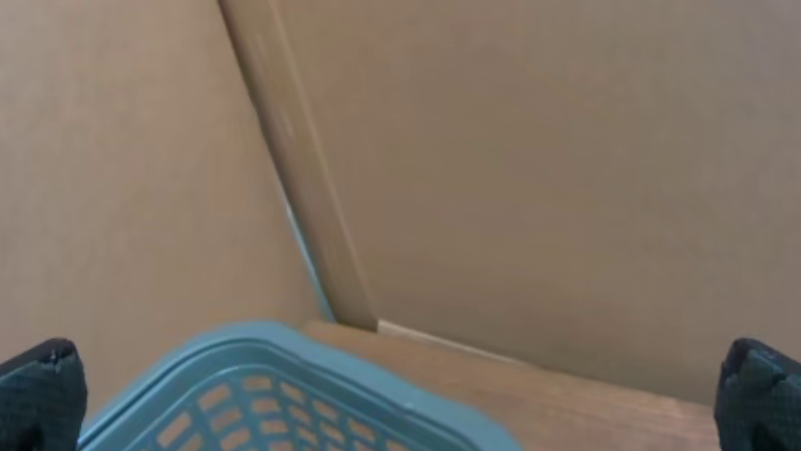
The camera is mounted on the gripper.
Query: What is the full left/right, up/down, forward/back move of the jaws toward the teal basket seen at x=261, y=411? Roughly is fine.
Result: Left by 10 centimeters, down by 33 centimeters, forward by 28 centimeters.
